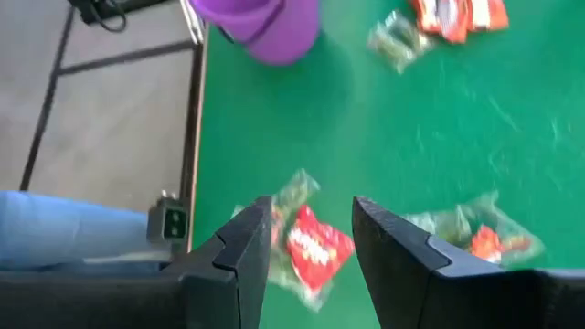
Planning a pinch grasp on the shiny red crinkled candy wrapper located at (320, 246): how wide is it? Reply in plain English.
It measures about 68 mm.
